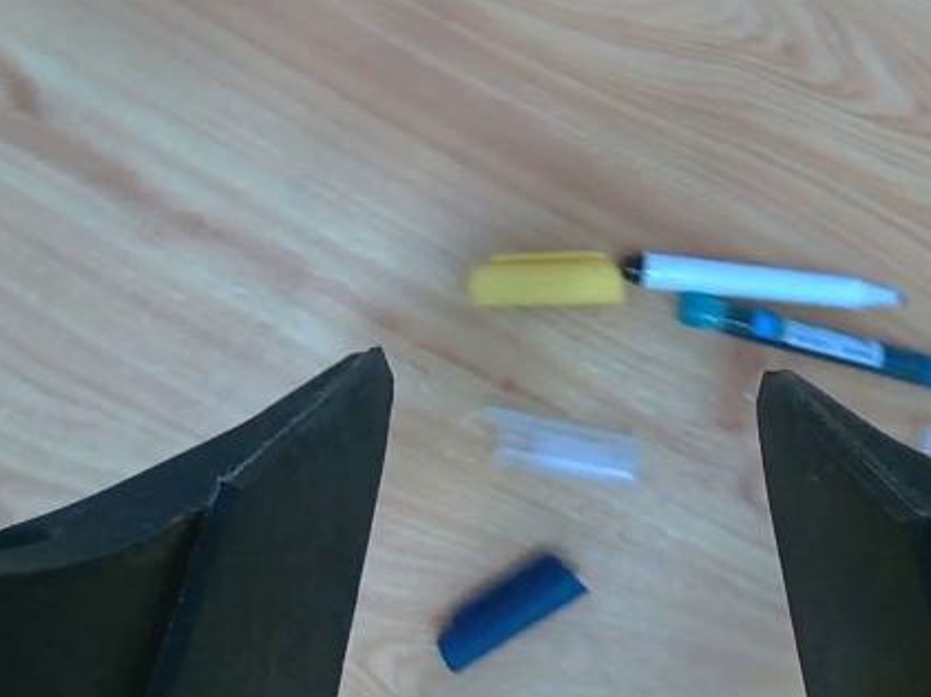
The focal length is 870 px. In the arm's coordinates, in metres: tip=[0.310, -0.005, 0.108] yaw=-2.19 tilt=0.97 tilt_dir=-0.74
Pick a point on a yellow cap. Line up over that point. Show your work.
Yellow cap: pixel (549, 282)
Where the gripper would land: (516, 370)
Gap right in the image ≈ 0.008 m
Gap up in the image ≈ 0.025 m
Image right, in the arm's axes = (cos(yaw), sin(yaw)) = (cos(-2.19), sin(-2.19)) = (-0.580, -0.814)
Image up, in the arm's axes = (-sin(yaw), cos(yaw)) = (0.814, -0.580)
Move = gap right * image right + gap up * image up = 0.008 * (-0.580, -0.814) + 0.025 * (0.814, -0.580) = (0.016, -0.021) m
Goal = tip + move = (0.310, -0.005) + (0.016, -0.021) = (0.326, -0.026) m
Length of the move = sqrt(0.016^2 + (-0.021)^2) = 0.026 m
Lined up before moving (within 0.02 m)? 0.026 >= 0.02, so no
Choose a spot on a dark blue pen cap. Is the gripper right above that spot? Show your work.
Dark blue pen cap: pixel (511, 611)
Where the gripper would land: (516, 370)
Gap right in the image ≈ 0.000 m
Gap up in the image ≈ -0.064 m
Image right, in the arm's axes = (cos(yaw), sin(yaw)) = (cos(-2.19), sin(-2.19)) = (-0.580, -0.814)
Image up, in the arm's axes = (-sin(yaw), cos(yaw)) = (0.814, -0.580)
Move = gap right * image right + gap up * image up = 0.000 * (-0.580, -0.814) + (-0.064) * (0.814, -0.580) = (-0.052, 0.037) m
Goal = tip + move = (0.310, -0.005) + (-0.052, 0.037) = (0.258, 0.032) m
Length of the move = sqrt((-0.052)^2 + 0.037^2) = 0.064 m
Lined up (within 0.02 m)? 0.064 >= 0.02, so no
